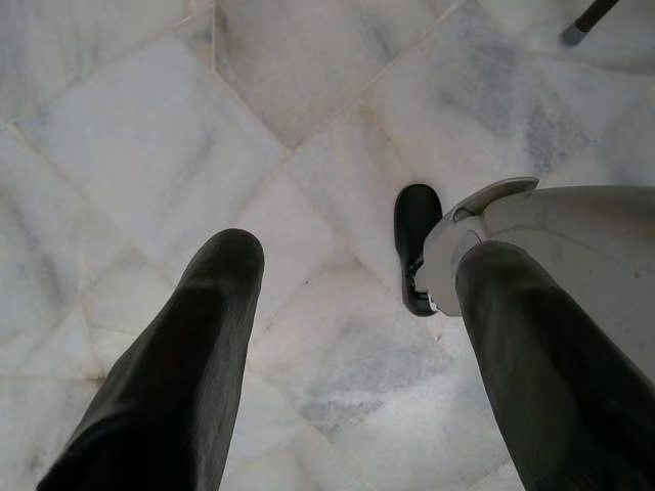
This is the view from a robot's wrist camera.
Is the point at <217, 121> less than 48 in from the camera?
Yep.
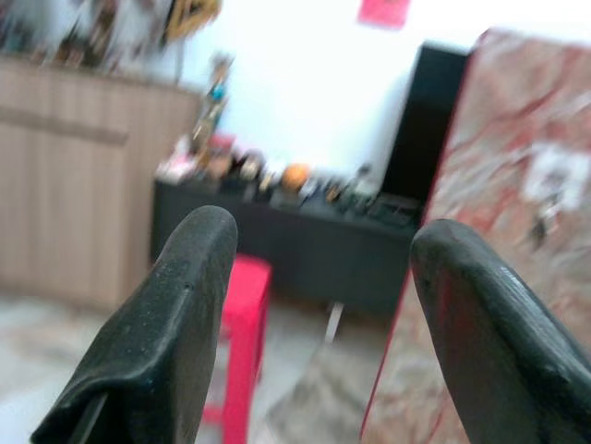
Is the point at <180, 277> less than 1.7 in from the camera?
Nope.
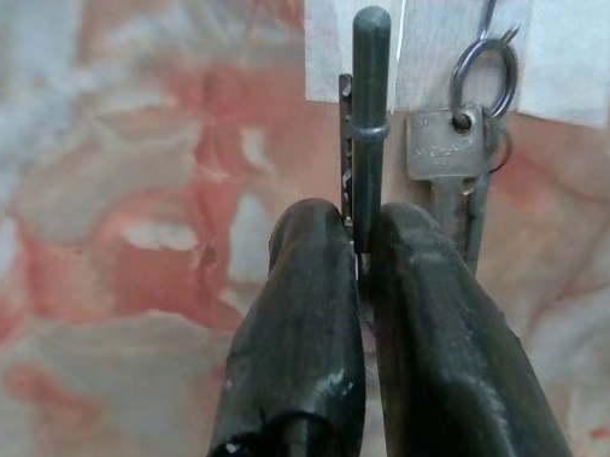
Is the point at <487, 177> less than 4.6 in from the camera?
Nope.
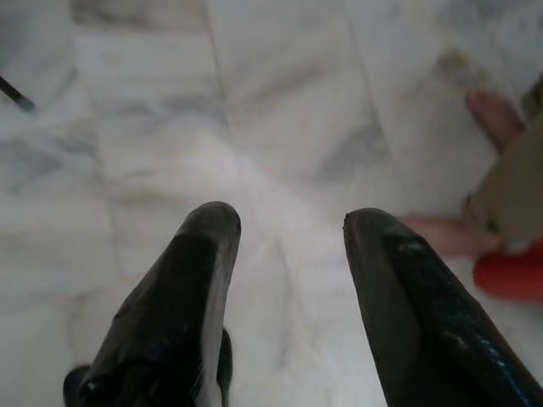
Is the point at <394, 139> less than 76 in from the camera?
Yep.
